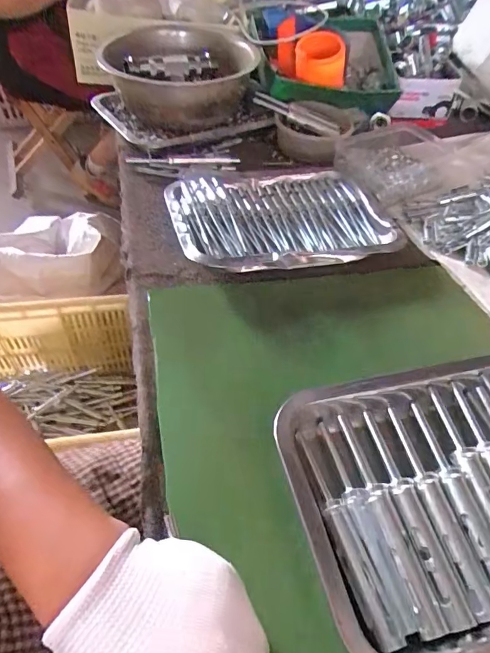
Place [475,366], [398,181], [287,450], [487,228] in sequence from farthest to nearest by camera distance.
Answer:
1. [398,181]
2. [487,228]
3. [475,366]
4. [287,450]

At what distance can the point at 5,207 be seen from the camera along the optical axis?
1313 millimetres

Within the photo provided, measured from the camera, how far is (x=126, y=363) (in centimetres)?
101.8

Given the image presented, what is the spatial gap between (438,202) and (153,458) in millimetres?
498

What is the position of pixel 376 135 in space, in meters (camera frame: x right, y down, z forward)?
(0.189, -0.274, 0.628)

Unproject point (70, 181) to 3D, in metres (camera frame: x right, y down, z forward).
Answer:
(-0.565, -0.470, 1.419)

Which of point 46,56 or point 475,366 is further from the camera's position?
point 46,56

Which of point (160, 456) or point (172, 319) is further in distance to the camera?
point (172, 319)

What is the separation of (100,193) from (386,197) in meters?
1.076

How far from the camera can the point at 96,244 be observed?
3.016ft

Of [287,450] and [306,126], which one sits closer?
[287,450]

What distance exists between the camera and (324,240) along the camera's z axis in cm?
53.5

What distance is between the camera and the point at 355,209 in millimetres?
557

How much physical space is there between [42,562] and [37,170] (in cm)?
148.8

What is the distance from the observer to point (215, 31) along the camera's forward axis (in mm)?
672

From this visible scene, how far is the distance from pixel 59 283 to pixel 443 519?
847mm

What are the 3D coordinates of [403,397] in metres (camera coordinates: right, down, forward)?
(0.135, 0.061, 0.374)

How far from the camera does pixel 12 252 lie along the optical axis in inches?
35.06

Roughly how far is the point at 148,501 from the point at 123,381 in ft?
2.346

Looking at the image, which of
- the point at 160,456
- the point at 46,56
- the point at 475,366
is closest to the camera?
the point at 160,456

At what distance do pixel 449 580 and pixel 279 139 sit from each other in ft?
1.854

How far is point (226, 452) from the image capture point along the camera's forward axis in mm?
354

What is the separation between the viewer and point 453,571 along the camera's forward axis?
275 mm
